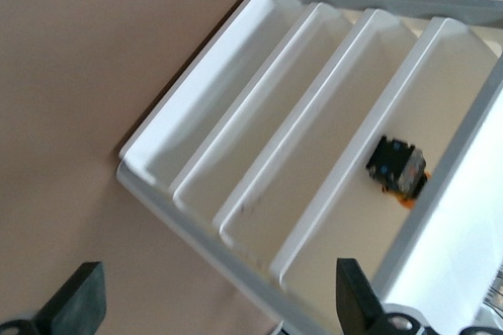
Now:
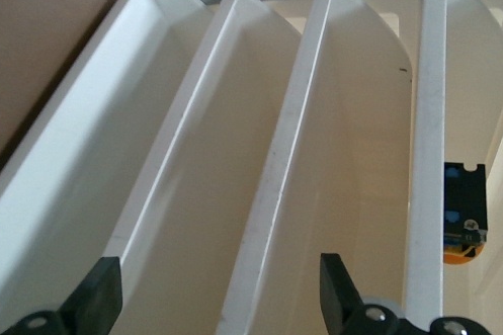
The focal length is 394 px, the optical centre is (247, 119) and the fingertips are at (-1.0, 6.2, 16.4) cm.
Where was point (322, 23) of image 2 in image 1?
[357, 35]
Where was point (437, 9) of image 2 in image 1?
[429, 38]
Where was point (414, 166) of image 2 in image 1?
[356, 134]
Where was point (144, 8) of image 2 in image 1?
[264, 1]
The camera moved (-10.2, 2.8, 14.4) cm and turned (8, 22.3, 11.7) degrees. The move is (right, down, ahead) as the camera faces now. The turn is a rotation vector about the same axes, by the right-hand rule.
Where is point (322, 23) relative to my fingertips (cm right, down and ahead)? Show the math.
In image 1: (357, 35)
Lens distortion: small
Without the rotation = (357, 35) rotated by (-8, -22.3, -11.7) degrees = (188, 89)
Disparity in x = 188 − 322 = -134 px
Pixels from centre = 188 − 247 = -59 px
Depth = (focal length × move right − pixels from centre × move ahead) ÷ disparity = (394 × (-10.2) − (-59) × 14.4) ÷ (-134) = (-4018.8 − (-849.6)) ÷ (-134) = -3169.2 ÷ (-134) = 23.7 cm
Right of the camera = (x − centre x) × depth ÷ focal length = (322 − 247) × 23.7 ÷ 394 = 4.5 cm
Down from the camera = (y − centre y) × depth ÷ focal length = (23 − 119) × 23.7 ÷ 394 = -5.8 cm
Offset = (right, down, depth) − fingertips = (4.5, -5.8, 23.7) − (-1.0, 6.2, 16.4) = (5.5, -12.0, 7.3) cm
Is that point where the fingertips would close? no
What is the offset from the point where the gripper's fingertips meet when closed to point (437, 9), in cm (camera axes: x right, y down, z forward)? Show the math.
In image 1: (429, 38)
Lens distortion: small
Without the rotation = (429, 38) rotated by (-8, -22.3, -11.7) degrees = (251, 82)
Disparity in x = 251 − 437 = -186 px
Pixels from centre = 251 − 247 = 4 px
Depth = (focal length × move right − pixels from centre × move ahead) ÷ disparity = (394 × (-10.2) − 4 × 14.4) ÷ (-186) = (-4018.8 − 57.6) ÷ (-186) = -4076.4 ÷ (-186) = 21.9 cm
Right of the camera ≈ 10.7 cm
Down from the camera ≈ -6.2 cm
Offset = (right, down, depth) − fingertips = (10.7, -6.2, 21.9) − (-1.0, 6.2, 16.4) = (11.7, -12.4, 5.5) cm
Is that point where the fingertips would close? no
